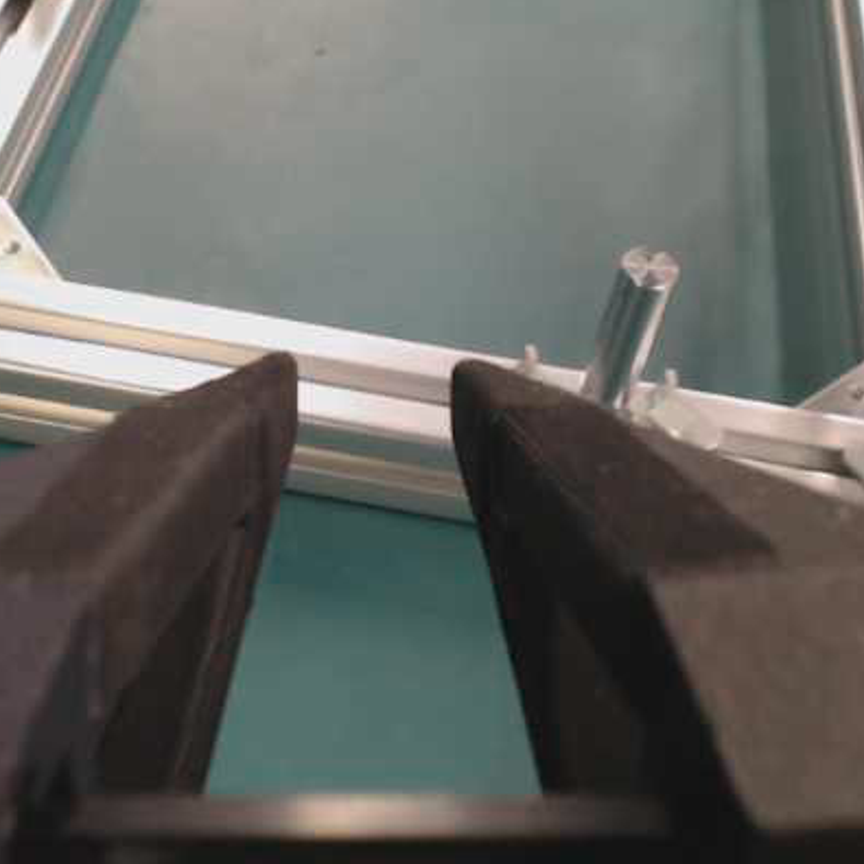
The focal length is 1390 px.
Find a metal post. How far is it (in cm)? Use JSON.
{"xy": [628, 327], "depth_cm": 30.2}
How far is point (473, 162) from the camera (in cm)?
42.9
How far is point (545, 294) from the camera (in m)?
0.394
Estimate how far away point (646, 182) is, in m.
0.428
